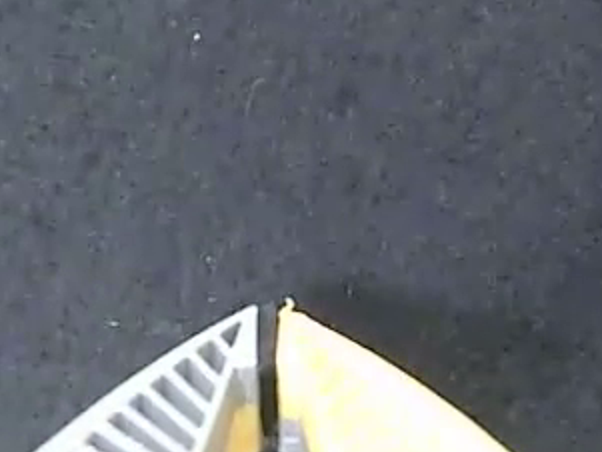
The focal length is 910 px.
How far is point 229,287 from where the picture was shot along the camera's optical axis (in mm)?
134

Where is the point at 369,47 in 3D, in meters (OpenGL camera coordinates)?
(0.010, 0.027, -0.135)

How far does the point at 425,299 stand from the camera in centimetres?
13.4

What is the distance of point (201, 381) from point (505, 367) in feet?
0.156

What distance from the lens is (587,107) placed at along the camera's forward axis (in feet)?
0.441

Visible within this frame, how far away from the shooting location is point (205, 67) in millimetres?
135

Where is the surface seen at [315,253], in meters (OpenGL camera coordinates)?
(0.002, -0.004, -0.134)

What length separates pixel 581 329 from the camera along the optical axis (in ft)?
0.438

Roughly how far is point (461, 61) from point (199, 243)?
0.048m

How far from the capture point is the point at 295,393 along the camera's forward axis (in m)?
0.112

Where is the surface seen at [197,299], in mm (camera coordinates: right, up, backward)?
(-15, -11, -134)

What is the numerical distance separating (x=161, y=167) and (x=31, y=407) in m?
0.039

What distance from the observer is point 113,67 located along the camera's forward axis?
0.135m

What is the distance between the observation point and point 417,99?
0.135 meters

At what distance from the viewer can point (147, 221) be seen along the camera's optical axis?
0.135 metres

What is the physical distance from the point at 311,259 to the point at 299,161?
0.58 inches

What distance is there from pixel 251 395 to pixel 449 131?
0.049 m

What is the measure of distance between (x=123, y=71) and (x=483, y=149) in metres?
0.055
